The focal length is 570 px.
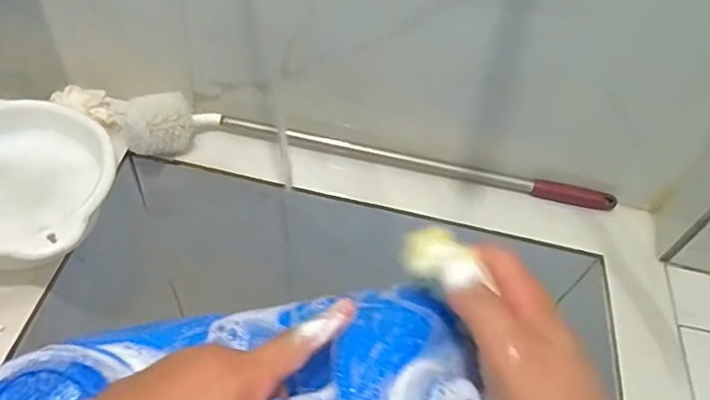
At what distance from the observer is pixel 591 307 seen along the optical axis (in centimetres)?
71.9

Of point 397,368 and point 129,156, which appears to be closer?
point 397,368

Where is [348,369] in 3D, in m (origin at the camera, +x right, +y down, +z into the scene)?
(-0.004, 0.094, 0.314)

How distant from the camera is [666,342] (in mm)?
639

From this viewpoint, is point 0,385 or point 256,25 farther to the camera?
point 256,25

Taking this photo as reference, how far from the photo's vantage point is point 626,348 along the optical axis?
0.626 metres

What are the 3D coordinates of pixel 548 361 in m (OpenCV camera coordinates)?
(0.100, 0.085, 0.305)

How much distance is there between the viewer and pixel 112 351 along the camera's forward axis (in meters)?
0.370

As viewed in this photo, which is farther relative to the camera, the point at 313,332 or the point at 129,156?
the point at 129,156

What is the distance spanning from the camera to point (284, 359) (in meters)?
0.313

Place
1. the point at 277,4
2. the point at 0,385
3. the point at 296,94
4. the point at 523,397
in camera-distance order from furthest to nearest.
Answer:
the point at 296,94 → the point at 277,4 → the point at 0,385 → the point at 523,397

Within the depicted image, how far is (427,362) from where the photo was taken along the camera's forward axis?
0.330 meters

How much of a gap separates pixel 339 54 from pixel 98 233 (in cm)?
39.9

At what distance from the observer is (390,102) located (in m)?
0.668

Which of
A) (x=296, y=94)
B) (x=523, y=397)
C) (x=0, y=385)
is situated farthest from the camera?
(x=296, y=94)

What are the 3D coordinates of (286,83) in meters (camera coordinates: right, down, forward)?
(-0.082, -0.139, 0.687)

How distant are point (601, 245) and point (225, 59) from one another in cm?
50.3

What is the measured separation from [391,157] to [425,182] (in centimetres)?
5.4

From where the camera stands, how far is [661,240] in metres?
0.736

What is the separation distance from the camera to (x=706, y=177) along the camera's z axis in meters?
0.699

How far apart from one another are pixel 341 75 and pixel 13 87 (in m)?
0.423

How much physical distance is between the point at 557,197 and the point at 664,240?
0.138 meters

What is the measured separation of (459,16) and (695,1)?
23.2cm
